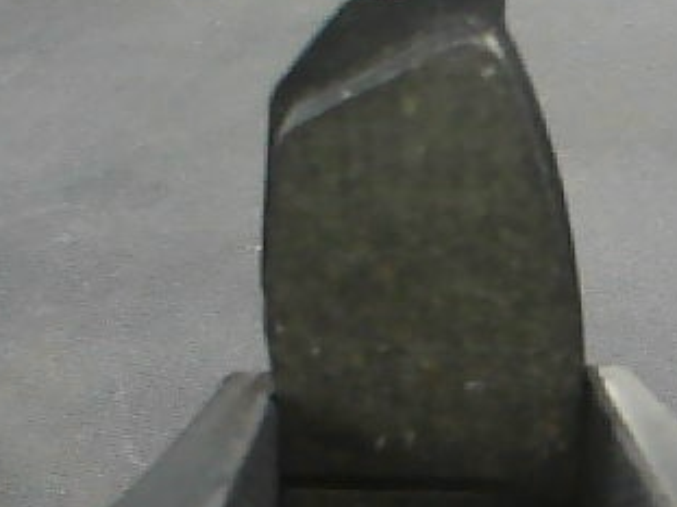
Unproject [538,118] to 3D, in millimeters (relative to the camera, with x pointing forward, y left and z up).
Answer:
(113, -21, 14)

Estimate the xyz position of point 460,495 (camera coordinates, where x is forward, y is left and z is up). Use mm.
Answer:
(118, -13, -26)

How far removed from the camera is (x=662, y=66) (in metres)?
0.73

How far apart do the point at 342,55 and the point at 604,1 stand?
76.4cm

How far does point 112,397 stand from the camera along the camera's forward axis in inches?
20.88

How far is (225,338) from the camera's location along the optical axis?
55.3cm

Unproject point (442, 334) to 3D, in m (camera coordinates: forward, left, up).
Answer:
(0.115, -0.011, -0.009)

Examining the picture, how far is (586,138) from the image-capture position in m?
0.66

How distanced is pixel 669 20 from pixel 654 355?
37.4cm

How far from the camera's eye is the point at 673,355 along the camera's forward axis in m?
0.49

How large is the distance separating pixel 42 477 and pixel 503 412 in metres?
0.41

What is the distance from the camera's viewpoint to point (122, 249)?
631 millimetres

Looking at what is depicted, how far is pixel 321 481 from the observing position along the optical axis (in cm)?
11.9

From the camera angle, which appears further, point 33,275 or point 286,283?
point 33,275

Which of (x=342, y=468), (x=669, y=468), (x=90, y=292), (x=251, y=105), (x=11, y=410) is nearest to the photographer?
(x=669, y=468)

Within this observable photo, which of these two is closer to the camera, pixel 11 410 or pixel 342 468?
pixel 342 468

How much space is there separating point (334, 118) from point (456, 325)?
0.03 meters

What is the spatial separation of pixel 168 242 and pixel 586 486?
53.0cm

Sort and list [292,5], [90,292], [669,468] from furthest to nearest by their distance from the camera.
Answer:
[292,5]
[90,292]
[669,468]

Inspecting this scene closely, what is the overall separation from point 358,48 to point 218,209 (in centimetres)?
54.4

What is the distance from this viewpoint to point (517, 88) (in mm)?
111

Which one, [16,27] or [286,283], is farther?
[16,27]

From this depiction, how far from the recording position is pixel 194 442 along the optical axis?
0.11 m
